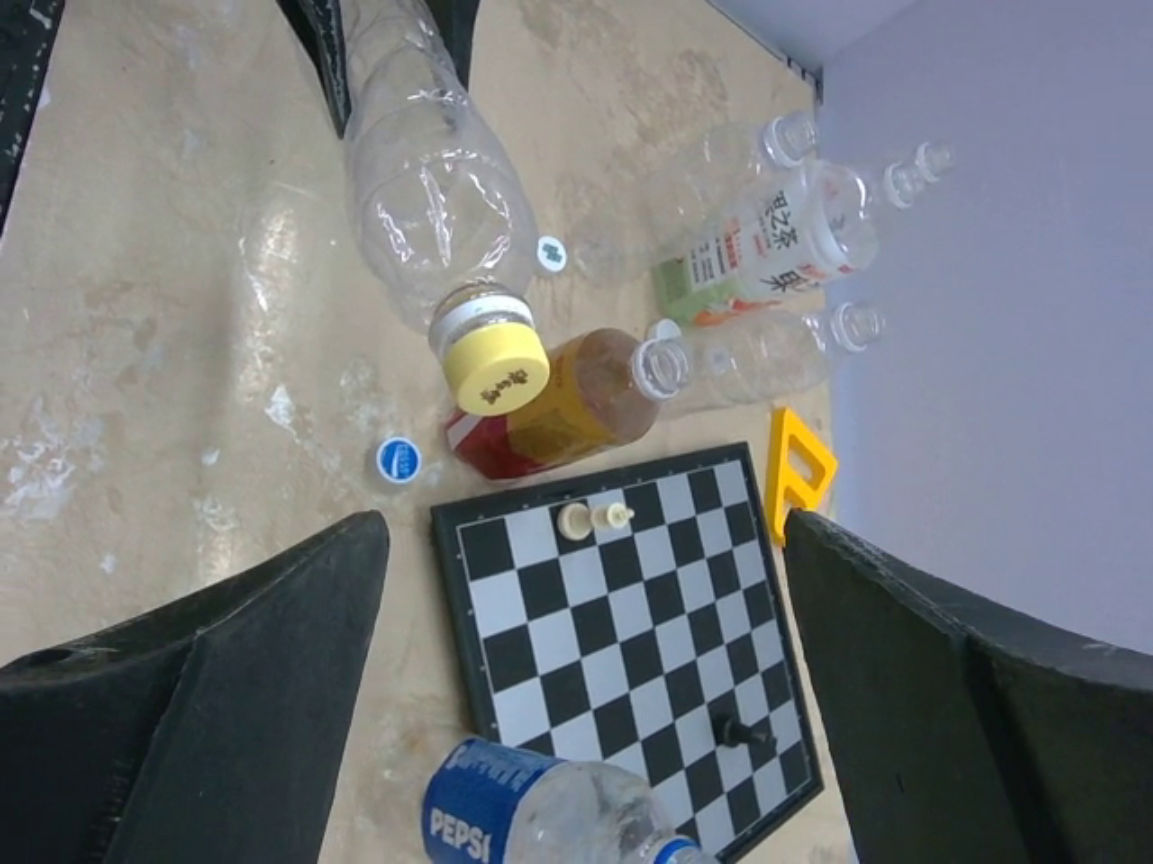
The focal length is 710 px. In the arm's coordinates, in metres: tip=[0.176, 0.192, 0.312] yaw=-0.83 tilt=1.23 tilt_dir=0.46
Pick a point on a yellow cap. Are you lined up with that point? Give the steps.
Yellow cap: pixel (498, 368)
Going straight down, the gripper lands at: (239, 586)
Gap right in the image ≈ 0.006 m
Gap up in the image ≈ 0.051 m
Image right, in the arm's axes = (cos(yaw), sin(yaw)) = (cos(-0.83), sin(-0.83)) = (0.675, -0.738)
Image up, in the arm's axes = (-sin(yaw), cos(yaw)) = (0.738, 0.675)
Move = gap right · image right + gap up · image up = 0.006 · (0.675, -0.738) + 0.051 · (0.738, 0.675) = (0.042, 0.030) m
Target = tip + move = (0.176, 0.192) + (0.042, 0.030) = (0.218, 0.222) m
Distance to move = √(0.042² + 0.030²) = 0.052 m
Lined up (within 0.02 m)? 0.052 ≥ 0.02, so no
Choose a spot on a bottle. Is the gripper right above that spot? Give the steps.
Bottle: pixel (438, 206)
Going straight down, the gripper lands at: (239, 586)
Gap right in the image ≈ -0.012 m, ignoring height (the point only appears right of the landing spot because of the viewpoint)
Gap up in the image ≈ 0.101 m
Image right, in the arm's axes = (cos(yaw), sin(yaw)) = (cos(-0.83), sin(-0.83)) = (0.675, -0.738)
Image up, in the arm's axes = (-sin(yaw), cos(yaw)) = (0.738, 0.675)
Move = gap right · image right + gap up · image up = -0.012 · (0.675, -0.738) + 0.101 · (0.738, 0.675) = (0.066, 0.077) m
Target = tip + move = (0.176, 0.192) + (0.066, 0.077) = (0.242, 0.269) m
Distance to move = √(0.066² + 0.077²) = 0.101 m
Lined up (within 0.02 m)? 0.101 ≥ 0.02, so no
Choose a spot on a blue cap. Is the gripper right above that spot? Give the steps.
Blue cap: pixel (399, 458)
Going straight down, the gripper lands at: (239, 586)
Gap right in the image ≈ 0.079 m
Gap up in the image ≈ 0.080 m
Image right, in the arm's axes = (cos(yaw), sin(yaw)) = (cos(-0.83), sin(-0.83)) = (0.675, -0.738)
Image up, in the arm's axes = (-sin(yaw), cos(yaw)) = (0.738, 0.675)
Move = gap right · image right + gap up · image up = 0.079 · (0.675, -0.738) + 0.080 · (0.738, 0.675) = (0.112, -0.004) m
Target = tip + move = (0.176, 0.192) + (0.112, -0.004) = (0.288, 0.188) m
Distance to move = √(0.112² + (-0.004)²) = 0.112 m
Lined up (within 0.02 m)? 0.112 ≥ 0.02, so no
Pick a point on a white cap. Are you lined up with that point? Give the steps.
White cap: pixel (550, 261)
Going straight down, the gripper lands at: (239, 586)
Gap right in the image ≈ 0.189 m
Gap up in the image ≈ 0.251 m
Image right, in the arm's axes = (cos(yaw), sin(yaw)) = (cos(-0.83), sin(-0.83)) = (0.675, -0.738)
Image up, in the arm's axes = (-sin(yaw), cos(yaw)) = (0.738, 0.675)
Move = gap right · image right + gap up · image up = 0.189 · (0.675, -0.738) + 0.251 · (0.738, 0.675) = (0.313, 0.030) m
Target = tip + move = (0.176, 0.192) + (0.313, 0.030) = (0.489, 0.222) m
Distance to move = √(0.313² + 0.030²) = 0.314 m
Lined up (within 0.02 m)? 0.314 ≥ 0.02, so no
